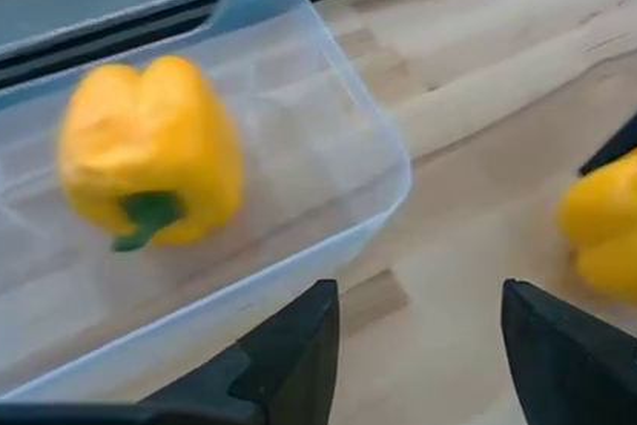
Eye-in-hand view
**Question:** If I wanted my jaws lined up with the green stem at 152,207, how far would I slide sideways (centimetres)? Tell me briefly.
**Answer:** Probably 10.5 cm left.

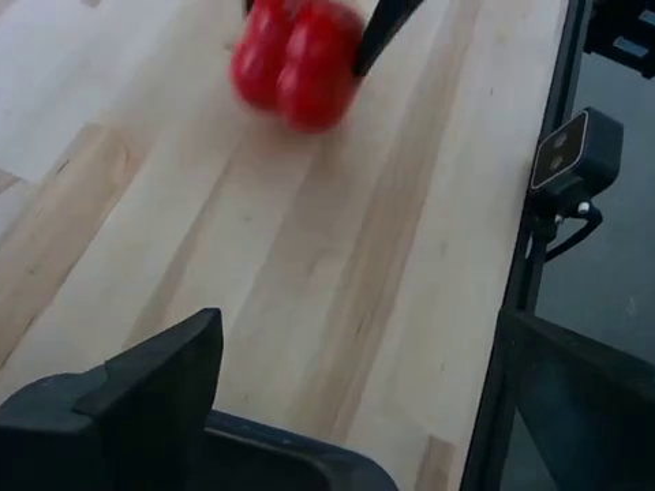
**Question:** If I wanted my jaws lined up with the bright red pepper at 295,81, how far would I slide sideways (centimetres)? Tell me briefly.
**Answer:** Probably 2.4 cm left.

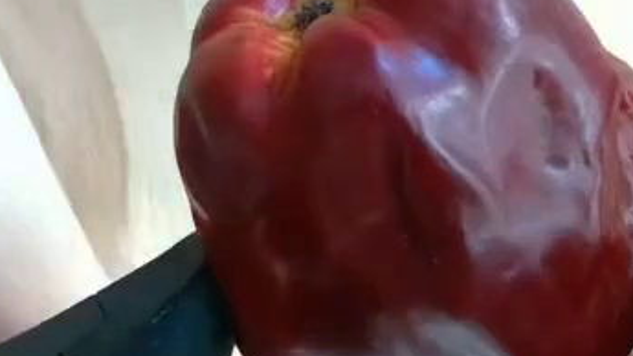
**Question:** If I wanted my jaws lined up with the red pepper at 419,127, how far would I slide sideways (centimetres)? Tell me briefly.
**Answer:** Probably 0.8 cm left.

